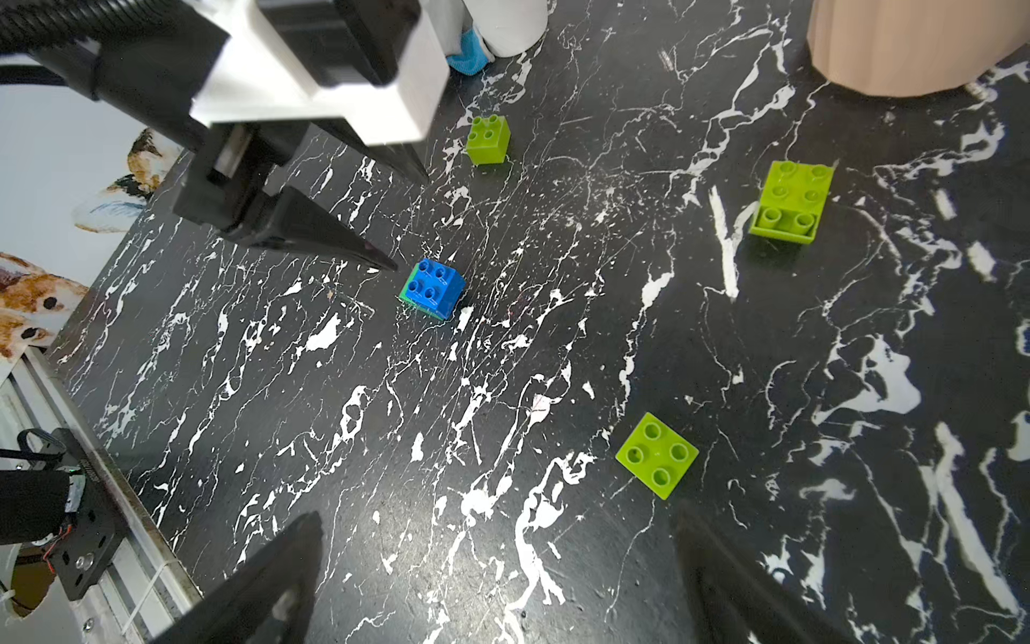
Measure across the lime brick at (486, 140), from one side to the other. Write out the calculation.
Real size ≈ 3.8 cm
Edges: (468, 136), (508, 145)
Apparent size = √((508 - 468)² + (145 - 136)²) = 41 px
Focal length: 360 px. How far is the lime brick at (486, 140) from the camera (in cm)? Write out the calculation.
Distance from the camera = focal length × real size / apparent size = 360 × 3.8 / 41 = 33.4 cm
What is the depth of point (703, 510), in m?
0.202
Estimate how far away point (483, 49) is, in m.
0.371
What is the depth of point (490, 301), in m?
0.292
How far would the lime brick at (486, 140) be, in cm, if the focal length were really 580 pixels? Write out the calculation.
Distance from the camera = focal length × real size / apparent size = 580 × 3.8 / 41 = 53.8 cm
